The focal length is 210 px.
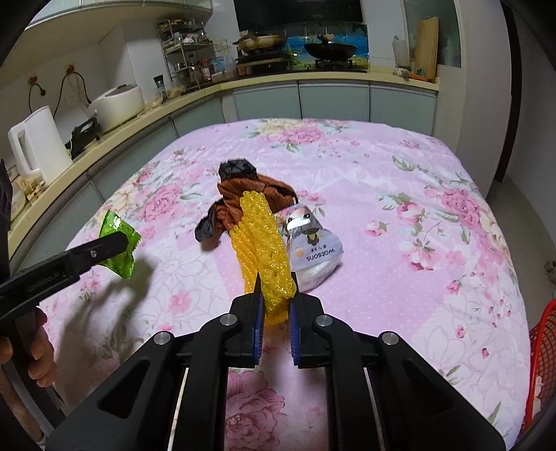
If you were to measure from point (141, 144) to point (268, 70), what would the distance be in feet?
2.920

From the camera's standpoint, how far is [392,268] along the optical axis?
0.156 meters

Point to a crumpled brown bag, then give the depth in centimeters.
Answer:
(230,189), 19.6 centimeters

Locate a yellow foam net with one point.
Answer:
(262, 250)

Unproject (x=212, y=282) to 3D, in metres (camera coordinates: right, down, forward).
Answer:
(-0.055, 0.047, 0.175)

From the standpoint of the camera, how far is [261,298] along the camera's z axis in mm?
93

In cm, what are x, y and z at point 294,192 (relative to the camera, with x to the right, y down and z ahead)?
(1.7, -3.4, 19.9)

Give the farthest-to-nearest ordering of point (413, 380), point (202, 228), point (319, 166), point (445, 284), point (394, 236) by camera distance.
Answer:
point (319, 166) → point (202, 228) → point (394, 236) → point (445, 284) → point (413, 380)

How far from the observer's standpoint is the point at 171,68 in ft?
3.222

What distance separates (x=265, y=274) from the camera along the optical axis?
0.099 meters

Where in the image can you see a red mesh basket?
(540, 353)

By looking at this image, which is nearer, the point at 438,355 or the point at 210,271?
the point at 438,355

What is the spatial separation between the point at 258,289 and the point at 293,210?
9.5cm

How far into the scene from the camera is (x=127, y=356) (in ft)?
0.402

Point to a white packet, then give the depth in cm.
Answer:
(312, 253), 15.5 cm

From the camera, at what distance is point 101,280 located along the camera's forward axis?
187 millimetres

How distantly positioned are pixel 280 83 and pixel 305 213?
1.029 metres

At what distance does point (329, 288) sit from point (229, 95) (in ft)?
3.889

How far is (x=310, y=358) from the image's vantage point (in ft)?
0.205

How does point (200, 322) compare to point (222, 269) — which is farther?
point (222, 269)

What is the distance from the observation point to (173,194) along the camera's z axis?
0.951 ft
